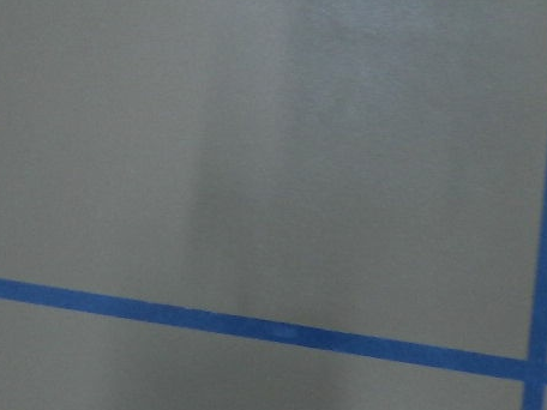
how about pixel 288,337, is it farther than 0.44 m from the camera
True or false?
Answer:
false
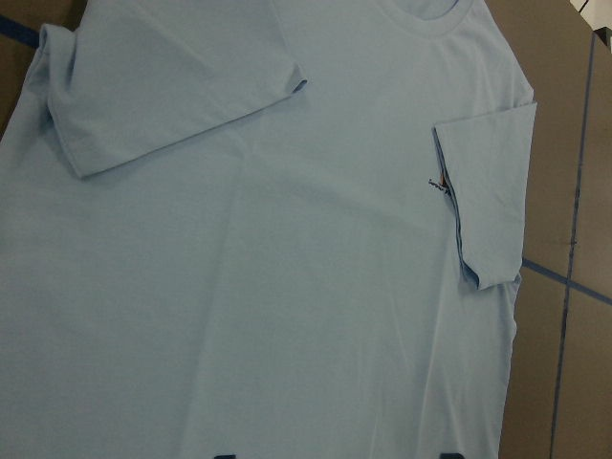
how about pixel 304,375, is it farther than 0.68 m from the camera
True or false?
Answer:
false
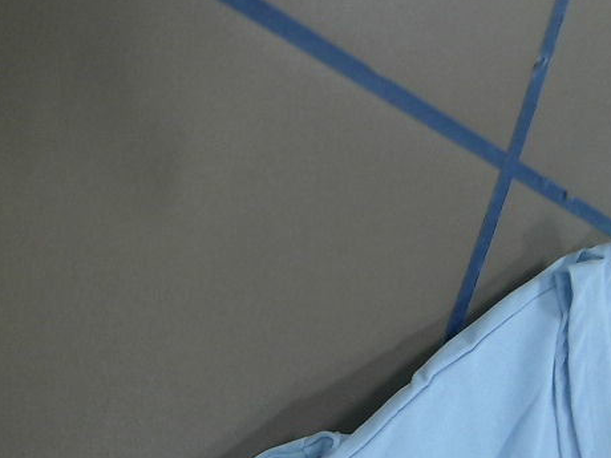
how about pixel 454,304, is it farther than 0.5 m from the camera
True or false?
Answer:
false
